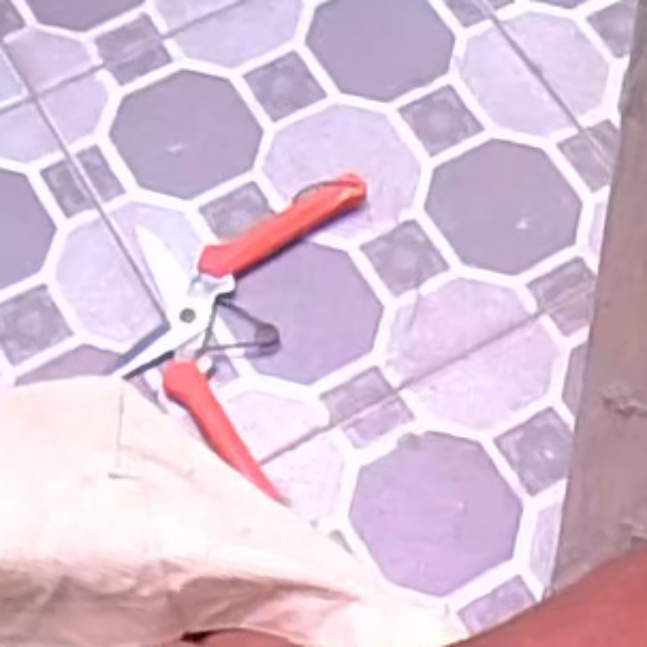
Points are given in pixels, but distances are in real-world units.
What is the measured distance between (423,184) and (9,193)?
220mm

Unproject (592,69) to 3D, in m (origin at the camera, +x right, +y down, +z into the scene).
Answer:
(0.149, -0.140, 0.710)

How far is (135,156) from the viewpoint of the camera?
2.232ft

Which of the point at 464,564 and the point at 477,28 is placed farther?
the point at 477,28

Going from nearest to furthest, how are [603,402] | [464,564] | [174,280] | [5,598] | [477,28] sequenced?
[603,402] → [5,598] → [464,564] → [174,280] → [477,28]

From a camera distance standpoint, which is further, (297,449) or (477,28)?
(477,28)

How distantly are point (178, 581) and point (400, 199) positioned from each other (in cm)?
26.7

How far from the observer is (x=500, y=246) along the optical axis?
0.660 metres

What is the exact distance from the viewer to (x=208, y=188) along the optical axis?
67.0 cm

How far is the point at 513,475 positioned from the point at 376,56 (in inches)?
9.94

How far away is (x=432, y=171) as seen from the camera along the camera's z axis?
677 millimetres

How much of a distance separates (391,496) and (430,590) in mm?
49

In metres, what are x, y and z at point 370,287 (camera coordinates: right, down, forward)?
(0.024, -0.018, 0.648)

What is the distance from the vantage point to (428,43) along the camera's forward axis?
712mm

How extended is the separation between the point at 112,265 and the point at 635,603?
1.164 ft

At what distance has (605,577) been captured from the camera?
402 mm

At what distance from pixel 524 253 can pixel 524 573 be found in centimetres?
17.3

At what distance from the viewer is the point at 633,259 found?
37.5 centimetres

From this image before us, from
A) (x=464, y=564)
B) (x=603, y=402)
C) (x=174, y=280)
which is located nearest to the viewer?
(x=603, y=402)

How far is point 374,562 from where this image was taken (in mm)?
577

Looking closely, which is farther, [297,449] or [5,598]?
[297,449]

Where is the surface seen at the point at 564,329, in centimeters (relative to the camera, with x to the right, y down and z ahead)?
(12.3, 0.4, 64.0)

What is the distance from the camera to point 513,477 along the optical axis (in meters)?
0.603
